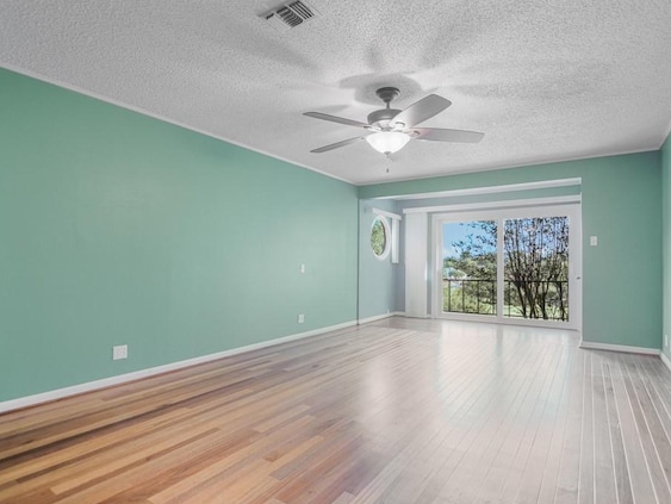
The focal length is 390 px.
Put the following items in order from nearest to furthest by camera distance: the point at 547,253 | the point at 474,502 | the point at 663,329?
the point at 474,502 < the point at 663,329 < the point at 547,253

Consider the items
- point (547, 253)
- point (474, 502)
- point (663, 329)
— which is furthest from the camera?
point (547, 253)

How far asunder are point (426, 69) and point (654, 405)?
3071 millimetres

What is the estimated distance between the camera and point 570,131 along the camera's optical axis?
3987 mm

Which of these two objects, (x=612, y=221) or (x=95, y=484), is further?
(x=612, y=221)

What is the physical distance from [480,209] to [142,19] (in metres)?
6.40

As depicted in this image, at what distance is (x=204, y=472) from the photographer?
2.03 metres

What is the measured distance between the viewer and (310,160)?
531cm

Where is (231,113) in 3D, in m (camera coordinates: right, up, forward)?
(-0.98, 1.31, 3.68)

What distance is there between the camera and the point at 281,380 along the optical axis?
3.55 m

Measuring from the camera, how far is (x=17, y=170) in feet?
9.51

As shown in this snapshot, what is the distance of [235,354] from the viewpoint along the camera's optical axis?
14.8 ft

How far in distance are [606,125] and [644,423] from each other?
279 cm

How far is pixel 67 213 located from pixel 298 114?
211 cm

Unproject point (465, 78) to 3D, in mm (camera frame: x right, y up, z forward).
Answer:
(963, 1287, 2827)

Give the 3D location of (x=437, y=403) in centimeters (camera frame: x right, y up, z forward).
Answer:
(80, -118, 301)

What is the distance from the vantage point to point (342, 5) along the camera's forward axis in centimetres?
205

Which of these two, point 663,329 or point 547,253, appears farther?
point 547,253

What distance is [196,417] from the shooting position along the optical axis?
2.74 metres

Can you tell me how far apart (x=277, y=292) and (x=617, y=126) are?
4.25 meters

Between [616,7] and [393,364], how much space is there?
3424 mm

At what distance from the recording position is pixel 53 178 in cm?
309

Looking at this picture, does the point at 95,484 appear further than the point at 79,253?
No
